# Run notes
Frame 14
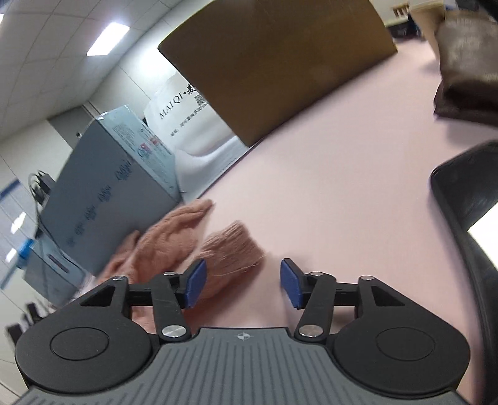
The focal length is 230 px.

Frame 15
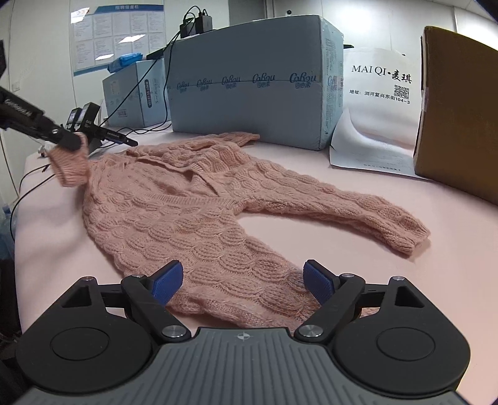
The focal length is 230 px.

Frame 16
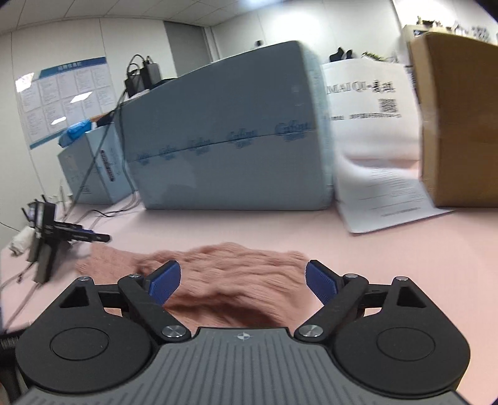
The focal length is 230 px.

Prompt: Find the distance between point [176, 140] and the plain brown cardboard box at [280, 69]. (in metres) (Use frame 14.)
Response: Estimated: 0.41 meters.

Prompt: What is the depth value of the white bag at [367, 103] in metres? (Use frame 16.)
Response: Estimated at 0.47 meters.

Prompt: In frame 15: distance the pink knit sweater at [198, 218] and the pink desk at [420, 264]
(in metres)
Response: Roughly 0.23 meters.

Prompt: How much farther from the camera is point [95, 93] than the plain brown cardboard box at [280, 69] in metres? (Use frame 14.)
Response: 3.18 meters more distance.

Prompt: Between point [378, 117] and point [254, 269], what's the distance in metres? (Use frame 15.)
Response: I get 0.56 meters.

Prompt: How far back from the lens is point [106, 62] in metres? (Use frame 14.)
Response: 2.96 meters from the camera.

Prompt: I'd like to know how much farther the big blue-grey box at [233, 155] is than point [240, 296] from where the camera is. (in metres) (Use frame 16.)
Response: 0.20 meters, approximately.

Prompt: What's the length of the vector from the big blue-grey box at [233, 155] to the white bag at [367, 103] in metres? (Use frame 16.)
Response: About 0.37 meters.

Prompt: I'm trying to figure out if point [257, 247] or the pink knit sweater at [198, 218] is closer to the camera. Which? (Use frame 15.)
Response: It looks like point [257, 247] is nearer.

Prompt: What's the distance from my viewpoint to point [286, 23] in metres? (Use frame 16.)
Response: 3.01 meters or so.

